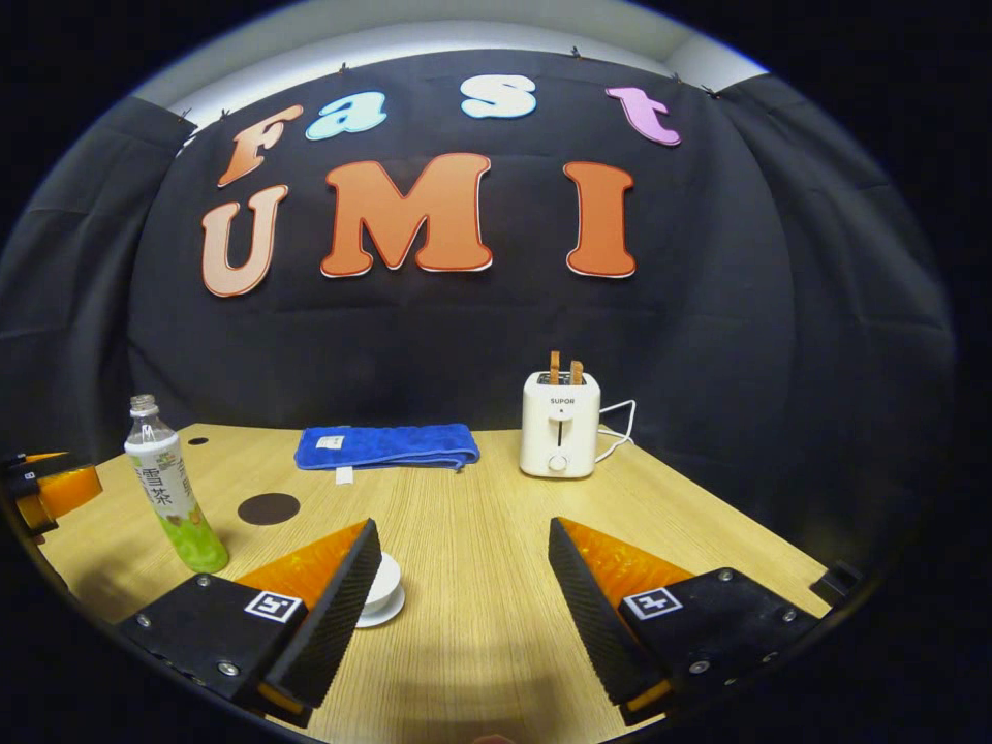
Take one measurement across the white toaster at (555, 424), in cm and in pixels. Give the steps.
Physical size ≈ 12.1 cm
Edge pixels: (522, 423), (598, 427)
Apparent size = √((598 − 522)² + (427 − 423)²) = 76 px
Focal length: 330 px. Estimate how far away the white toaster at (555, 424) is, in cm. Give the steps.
Depth = focal length × physical size / apparent size = 330 × 12.1 / 76 = 52.5 cm
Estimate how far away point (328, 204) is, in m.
0.592
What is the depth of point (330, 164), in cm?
56.3
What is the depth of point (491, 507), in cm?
41.7
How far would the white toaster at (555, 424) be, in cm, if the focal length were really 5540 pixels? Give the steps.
Depth = focal length × physical size / apparent size = 5540 × 12.1 / 76 = 882.0 cm
